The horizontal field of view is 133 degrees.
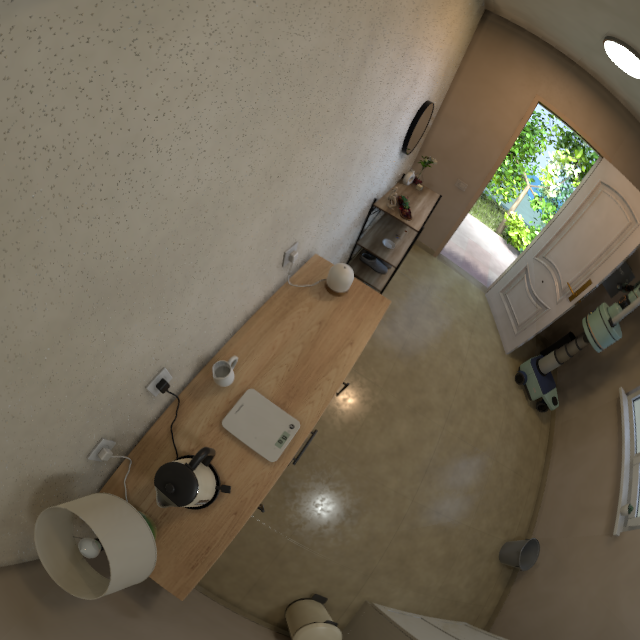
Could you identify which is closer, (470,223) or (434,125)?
(434,125)

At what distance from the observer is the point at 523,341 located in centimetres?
215.5

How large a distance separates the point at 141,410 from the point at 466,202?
2.895 m

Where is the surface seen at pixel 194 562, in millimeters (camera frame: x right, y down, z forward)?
(-392, 757, 557)

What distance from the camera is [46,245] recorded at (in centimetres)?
22.3

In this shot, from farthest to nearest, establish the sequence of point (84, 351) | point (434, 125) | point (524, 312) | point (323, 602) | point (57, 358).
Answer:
point (524, 312)
point (434, 125)
point (323, 602)
point (84, 351)
point (57, 358)

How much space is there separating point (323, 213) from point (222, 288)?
1.933 feet

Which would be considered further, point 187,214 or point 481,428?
point 481,428

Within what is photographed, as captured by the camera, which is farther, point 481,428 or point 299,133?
point 481,428

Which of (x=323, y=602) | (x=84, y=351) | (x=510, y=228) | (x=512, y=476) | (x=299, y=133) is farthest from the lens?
(x=510, y=228)

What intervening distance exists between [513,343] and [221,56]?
2.978 m

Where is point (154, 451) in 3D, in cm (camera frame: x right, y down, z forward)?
(-54.4, 43.2, 72.0)

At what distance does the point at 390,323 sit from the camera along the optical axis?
2237 millimetres

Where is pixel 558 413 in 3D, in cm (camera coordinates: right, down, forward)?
(252.3, 98.9, 201.9)

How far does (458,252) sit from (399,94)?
2.587m

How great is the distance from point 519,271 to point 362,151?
221.6 cm

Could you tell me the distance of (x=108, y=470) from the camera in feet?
2.017

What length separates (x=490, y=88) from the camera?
4.513 ft

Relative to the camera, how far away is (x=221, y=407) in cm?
86.1

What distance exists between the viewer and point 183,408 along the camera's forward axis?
0.824 metres

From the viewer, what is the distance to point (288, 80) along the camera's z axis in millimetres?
414

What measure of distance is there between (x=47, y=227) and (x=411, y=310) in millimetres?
2452

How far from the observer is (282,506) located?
1.356 metres
